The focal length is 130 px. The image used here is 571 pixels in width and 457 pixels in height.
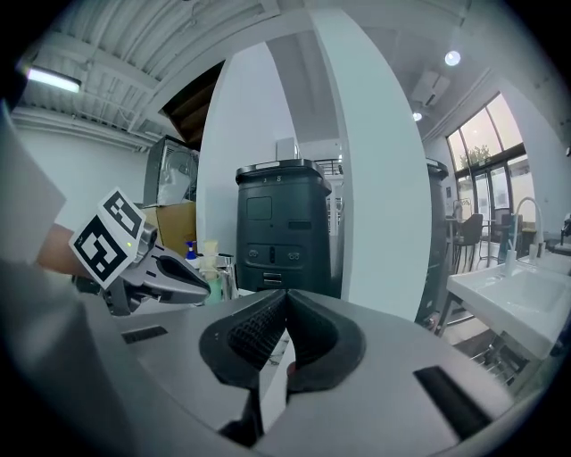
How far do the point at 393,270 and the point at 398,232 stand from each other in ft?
0.32

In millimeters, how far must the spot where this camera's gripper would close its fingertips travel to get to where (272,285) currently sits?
654

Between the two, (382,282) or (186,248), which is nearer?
(382,282)

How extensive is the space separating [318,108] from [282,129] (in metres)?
2.79

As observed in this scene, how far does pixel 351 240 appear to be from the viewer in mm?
316

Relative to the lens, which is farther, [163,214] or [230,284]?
[163,214]

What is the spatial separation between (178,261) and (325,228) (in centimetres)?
64.7

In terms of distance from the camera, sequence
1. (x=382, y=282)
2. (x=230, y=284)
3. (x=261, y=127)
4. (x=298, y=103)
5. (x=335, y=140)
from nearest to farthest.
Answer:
(x=382, y=282) → (x=230, y=284) → (x=261, y=127) → (x=298, y=103) → (x=335, y=140)

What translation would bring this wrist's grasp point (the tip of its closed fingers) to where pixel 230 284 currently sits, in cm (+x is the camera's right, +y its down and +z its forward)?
(-14.5, 10.9, 22.8)

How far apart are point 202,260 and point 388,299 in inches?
21.60

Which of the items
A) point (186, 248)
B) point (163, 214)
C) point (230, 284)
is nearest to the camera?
point (230, 284)

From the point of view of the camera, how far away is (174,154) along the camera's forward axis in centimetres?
120.3

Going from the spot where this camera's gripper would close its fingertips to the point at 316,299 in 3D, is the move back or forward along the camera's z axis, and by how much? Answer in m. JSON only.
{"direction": "back", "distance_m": 0.019}

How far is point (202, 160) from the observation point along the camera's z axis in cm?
75.0

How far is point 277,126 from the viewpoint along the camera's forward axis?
6.081 ft

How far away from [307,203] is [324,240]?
0.22m

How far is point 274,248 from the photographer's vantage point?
0.69m

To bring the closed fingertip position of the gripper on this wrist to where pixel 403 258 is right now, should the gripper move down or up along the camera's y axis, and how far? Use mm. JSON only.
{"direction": "down", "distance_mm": 29}

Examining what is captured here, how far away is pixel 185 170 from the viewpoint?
4.468 ft

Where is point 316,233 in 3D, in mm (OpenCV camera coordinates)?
(150, 43, 667)

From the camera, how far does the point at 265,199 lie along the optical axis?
70.6cm

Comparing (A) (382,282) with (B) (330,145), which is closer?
(A) (382,282)

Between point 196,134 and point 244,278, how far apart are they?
2398mm

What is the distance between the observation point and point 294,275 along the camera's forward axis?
0.67m

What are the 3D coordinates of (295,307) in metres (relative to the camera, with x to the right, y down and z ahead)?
(0.007, 0.063, 0.093)

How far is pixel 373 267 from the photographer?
0.948 feet

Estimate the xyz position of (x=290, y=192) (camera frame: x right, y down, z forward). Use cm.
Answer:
(2.0, -16.5, 67.2)
